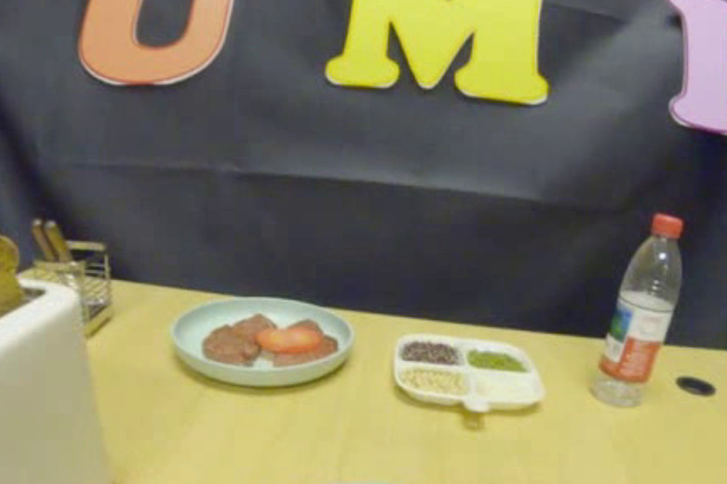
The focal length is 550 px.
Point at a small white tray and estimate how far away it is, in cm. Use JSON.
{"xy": [493, 390], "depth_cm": 53.3}
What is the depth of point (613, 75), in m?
0.76
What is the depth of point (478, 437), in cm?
46.6
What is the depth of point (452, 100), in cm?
79.2
